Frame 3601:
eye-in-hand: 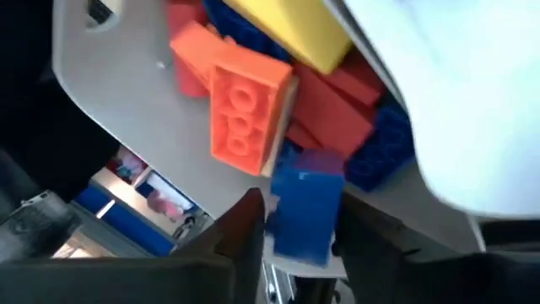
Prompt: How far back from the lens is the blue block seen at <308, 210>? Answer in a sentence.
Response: From the viewpoint of this photo, the blue block seen at <308, 210> is 3.7 inches away.

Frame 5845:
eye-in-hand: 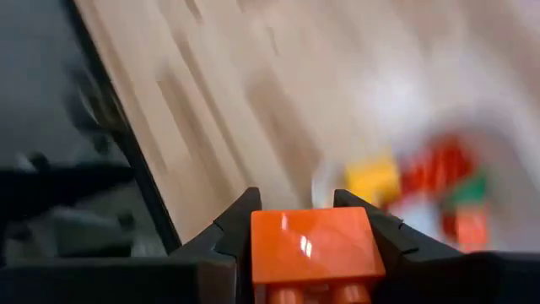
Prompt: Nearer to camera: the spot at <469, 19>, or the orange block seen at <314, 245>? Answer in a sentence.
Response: Checking the spot at <469, 19> against the orange block seen at <314, 245>, the one with less depth is the orange block seen at <314, 245>.

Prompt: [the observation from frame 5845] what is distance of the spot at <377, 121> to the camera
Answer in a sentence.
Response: Relative to the camera, the spot at <377, 121> sits at a depth of 10.8 inches.

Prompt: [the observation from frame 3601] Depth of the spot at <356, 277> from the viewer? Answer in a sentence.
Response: Relative to the camera, the spot at <356, 277> sits at a depth of 3.2 inches.

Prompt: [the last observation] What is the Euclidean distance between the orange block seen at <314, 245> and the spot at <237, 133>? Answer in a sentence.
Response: The 3D distance between the orange block seen at <314, 245> and the spot at <237, 133> comes to 9.8 inches.

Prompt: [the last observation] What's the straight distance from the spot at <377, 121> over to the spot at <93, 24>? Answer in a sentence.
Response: The real-world distance between the spot at <377, 121> and the spot at <93, 24> is approximately 15.5 inches.

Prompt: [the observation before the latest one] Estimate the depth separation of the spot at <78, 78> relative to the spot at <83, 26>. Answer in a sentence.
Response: The camera's distance to the spot at <78, 78> is greater than its distance to the spot at <83, 26> by 0.8 inches.

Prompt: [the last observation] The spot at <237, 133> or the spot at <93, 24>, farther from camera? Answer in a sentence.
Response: Of the spot at <237, 133> and the spot at <93, 24>, the camera is farther from the spot at <93, 24>.

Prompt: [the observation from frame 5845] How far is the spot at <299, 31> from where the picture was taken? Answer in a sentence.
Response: The camera depth at the spot at <299, 31> is 11.9 inches.

